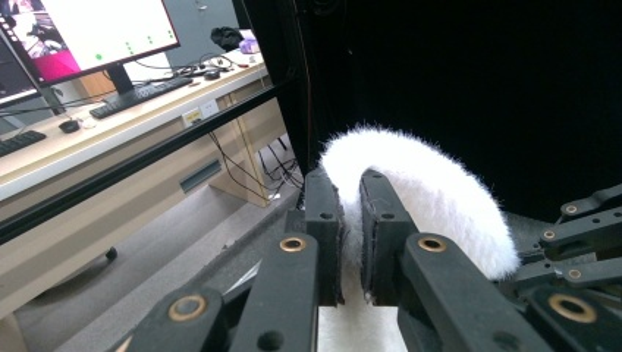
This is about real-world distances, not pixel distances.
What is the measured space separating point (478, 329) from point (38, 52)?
5.419ft

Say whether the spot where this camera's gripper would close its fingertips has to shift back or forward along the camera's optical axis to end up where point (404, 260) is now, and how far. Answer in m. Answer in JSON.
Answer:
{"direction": "back", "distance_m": 0.042}

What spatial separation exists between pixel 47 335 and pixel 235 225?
89.9 cm

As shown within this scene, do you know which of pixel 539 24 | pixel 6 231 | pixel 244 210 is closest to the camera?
pixel 6 231

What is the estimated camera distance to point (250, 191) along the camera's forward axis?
5.918ft

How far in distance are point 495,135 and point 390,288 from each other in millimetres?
1307

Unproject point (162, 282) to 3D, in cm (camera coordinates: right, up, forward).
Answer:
(-68.9, -48.9, 146.2)

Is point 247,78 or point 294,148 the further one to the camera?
point 294,148

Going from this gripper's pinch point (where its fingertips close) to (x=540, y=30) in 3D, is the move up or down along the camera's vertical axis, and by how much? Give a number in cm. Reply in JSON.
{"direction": "up", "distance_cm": 44.2}

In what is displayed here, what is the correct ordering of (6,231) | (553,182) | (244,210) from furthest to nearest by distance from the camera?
(244,210)
(553,182)
(6,231)

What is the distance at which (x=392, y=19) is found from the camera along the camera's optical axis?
121.1 centimetres

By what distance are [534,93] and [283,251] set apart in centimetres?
124.6

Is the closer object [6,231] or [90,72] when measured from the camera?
[6,231]

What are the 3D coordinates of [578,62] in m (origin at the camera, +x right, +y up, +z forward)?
(0.778, 0.332, 0.920)

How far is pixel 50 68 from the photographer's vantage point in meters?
1.245

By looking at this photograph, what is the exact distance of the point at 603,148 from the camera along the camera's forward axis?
3.272 feet

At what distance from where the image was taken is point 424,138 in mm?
1400

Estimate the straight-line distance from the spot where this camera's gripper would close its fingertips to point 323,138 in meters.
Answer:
1.441

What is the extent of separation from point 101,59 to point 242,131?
2.191ft

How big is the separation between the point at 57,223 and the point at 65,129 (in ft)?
1.131

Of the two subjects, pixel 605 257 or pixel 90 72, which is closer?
pixel 605 257

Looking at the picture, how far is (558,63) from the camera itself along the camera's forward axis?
95.2 cm

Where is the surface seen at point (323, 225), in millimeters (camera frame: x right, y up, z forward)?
(3, -12, 78)

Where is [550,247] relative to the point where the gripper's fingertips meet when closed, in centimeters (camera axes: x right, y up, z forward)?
(13.4, -3.5, 7.6)

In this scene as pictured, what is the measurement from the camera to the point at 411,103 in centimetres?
134.9

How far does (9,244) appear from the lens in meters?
1.010

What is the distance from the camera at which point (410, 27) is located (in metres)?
1.183
